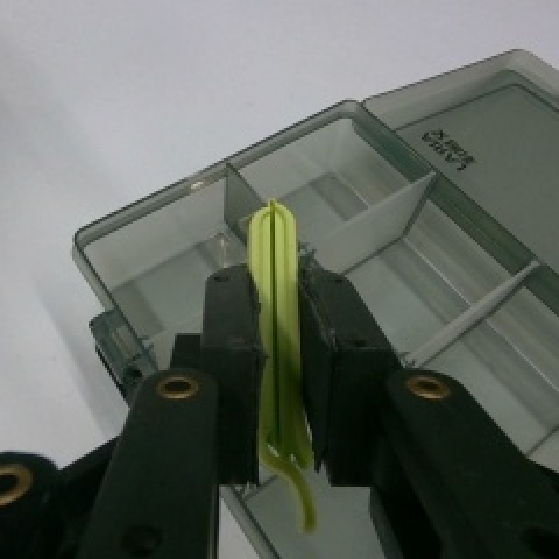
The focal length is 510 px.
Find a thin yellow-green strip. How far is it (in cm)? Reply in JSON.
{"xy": [278, 338], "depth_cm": 8.8}
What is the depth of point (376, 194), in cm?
22.9
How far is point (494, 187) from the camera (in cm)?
23.3
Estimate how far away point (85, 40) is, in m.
0.29
